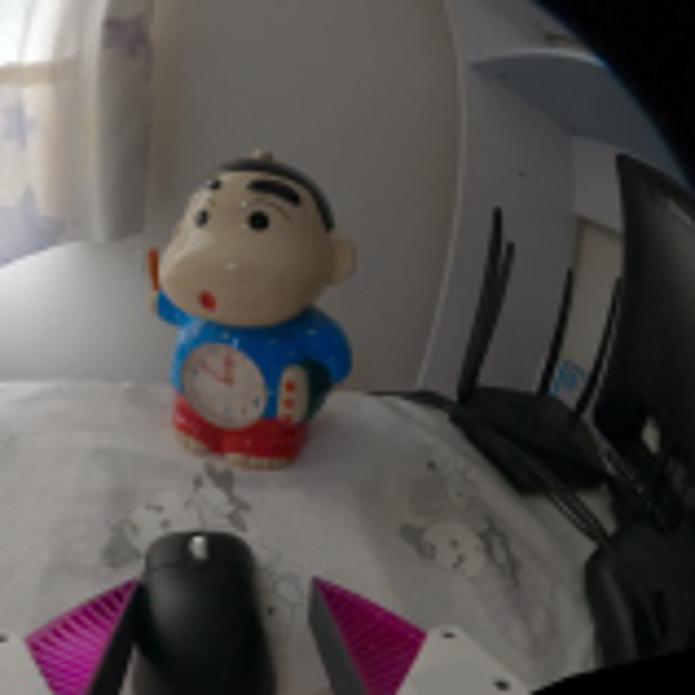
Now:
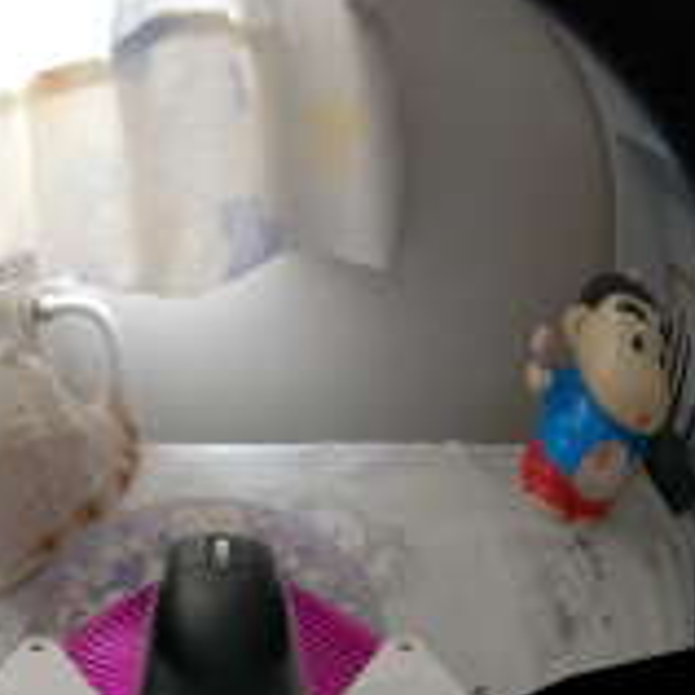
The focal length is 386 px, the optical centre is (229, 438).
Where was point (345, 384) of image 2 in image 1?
[128, 354]
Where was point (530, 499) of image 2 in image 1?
[172, 431]
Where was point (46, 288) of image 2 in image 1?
out of view
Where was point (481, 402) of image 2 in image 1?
hidden
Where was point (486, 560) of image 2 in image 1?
[66, 466]
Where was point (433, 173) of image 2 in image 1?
[195, 151]
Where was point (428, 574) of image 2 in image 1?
[10, 466]
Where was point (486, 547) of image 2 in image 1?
[76, 457]
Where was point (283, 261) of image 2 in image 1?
[70, 249]
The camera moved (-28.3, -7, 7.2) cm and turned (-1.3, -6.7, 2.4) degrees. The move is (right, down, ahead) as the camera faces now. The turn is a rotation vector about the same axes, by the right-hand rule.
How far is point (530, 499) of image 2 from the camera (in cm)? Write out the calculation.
Match in image 1: (172, 431)
Lens distortion: too large to triangulate
Depth ≈ 26.4 cm
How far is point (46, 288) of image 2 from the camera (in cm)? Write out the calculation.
Match in image 1: out of view, so can't triangulate
Depth ≈ 45.0 cm
